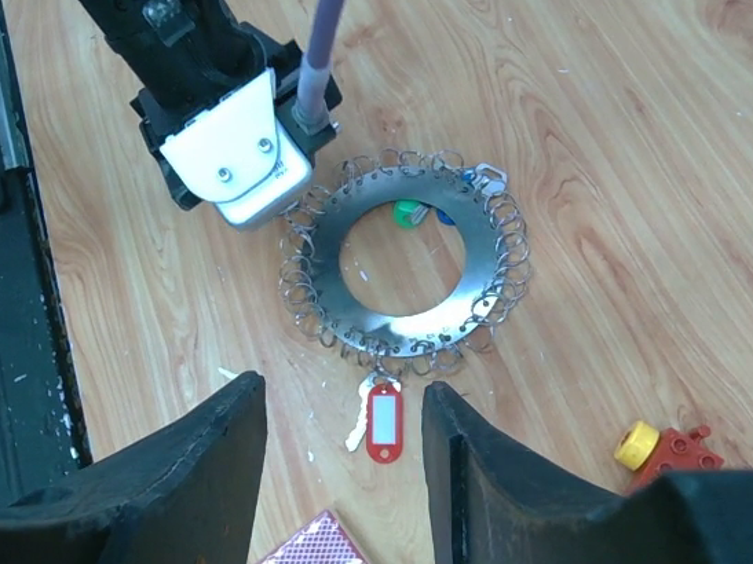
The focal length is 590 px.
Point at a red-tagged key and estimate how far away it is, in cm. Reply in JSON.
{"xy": [386, 400], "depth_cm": 37.4}
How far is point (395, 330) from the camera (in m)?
0.390
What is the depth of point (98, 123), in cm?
47.9
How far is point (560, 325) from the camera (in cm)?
38.0
